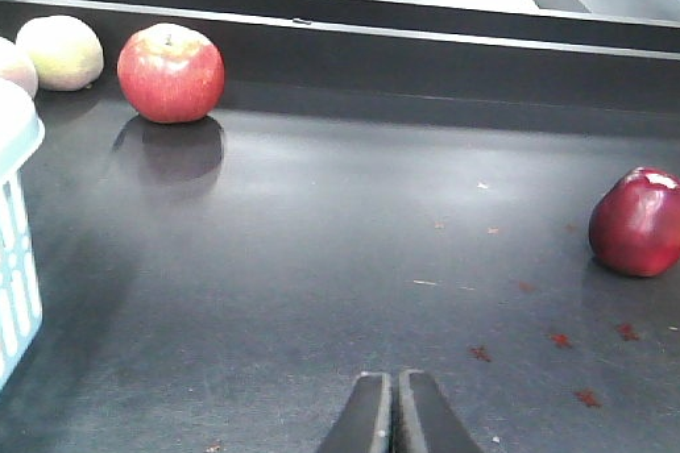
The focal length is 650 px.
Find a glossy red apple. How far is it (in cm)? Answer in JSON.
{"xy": [171, 74], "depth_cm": 63.1}
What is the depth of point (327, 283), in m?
0.503
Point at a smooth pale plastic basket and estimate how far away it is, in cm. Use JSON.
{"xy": [11, 131], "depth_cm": 32.8}
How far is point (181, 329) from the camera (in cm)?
44.5
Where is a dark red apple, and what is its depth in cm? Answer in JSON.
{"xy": [639, 223], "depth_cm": 50.8}
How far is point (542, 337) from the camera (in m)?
0.478
